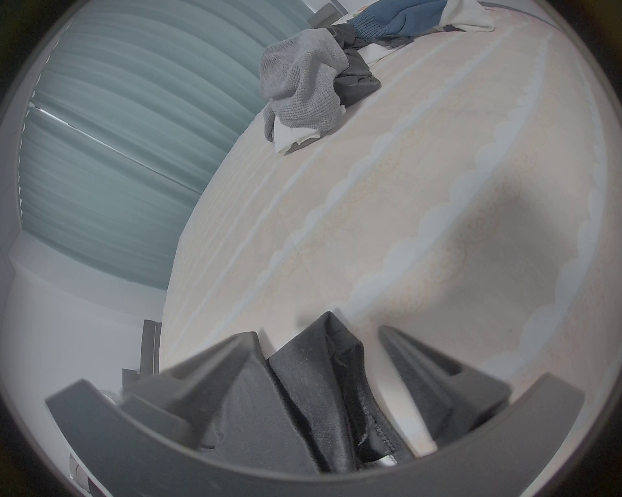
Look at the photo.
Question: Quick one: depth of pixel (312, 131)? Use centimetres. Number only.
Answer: 17.9

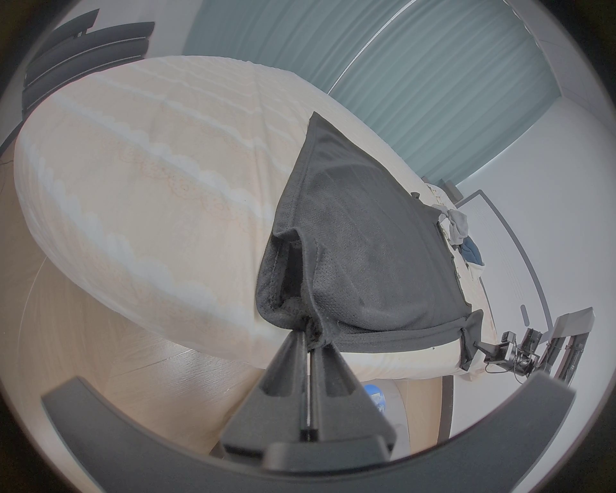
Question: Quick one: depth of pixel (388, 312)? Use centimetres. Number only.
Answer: 15.1

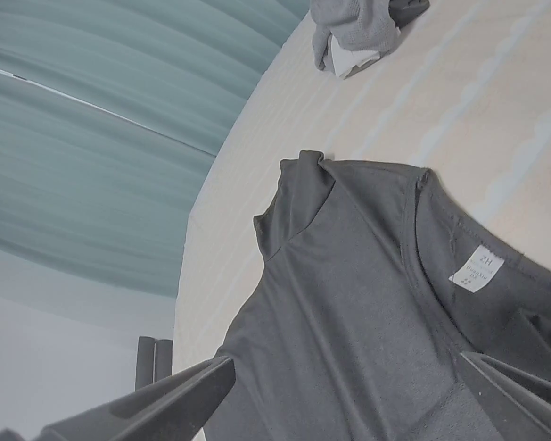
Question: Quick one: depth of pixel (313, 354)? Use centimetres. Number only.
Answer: 21.1

